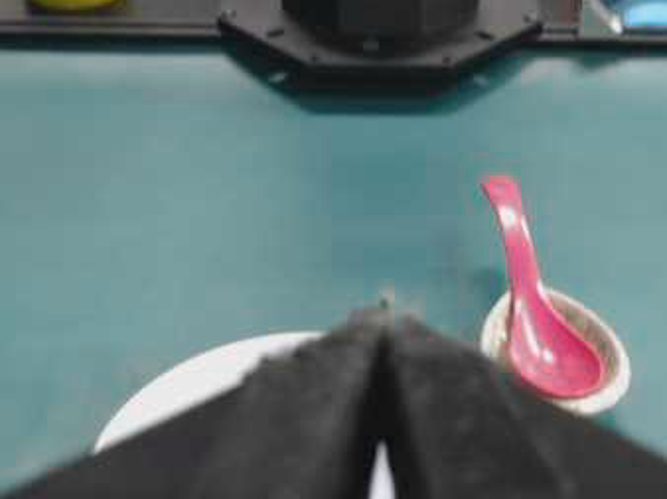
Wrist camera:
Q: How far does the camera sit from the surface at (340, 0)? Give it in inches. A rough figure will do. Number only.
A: 30
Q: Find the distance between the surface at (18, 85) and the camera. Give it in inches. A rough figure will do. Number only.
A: 31
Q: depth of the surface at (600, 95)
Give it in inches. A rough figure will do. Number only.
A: 31
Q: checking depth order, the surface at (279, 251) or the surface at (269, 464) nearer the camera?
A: surface at (269, 464)
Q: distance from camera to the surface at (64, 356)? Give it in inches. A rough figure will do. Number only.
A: 23
